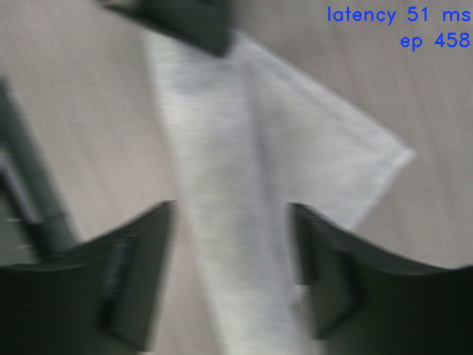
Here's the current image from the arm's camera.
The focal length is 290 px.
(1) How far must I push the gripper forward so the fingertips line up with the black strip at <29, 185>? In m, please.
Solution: 0.06 meters from the fingertips.
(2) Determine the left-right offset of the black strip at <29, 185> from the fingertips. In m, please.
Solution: Around 0.16 meters to the left.
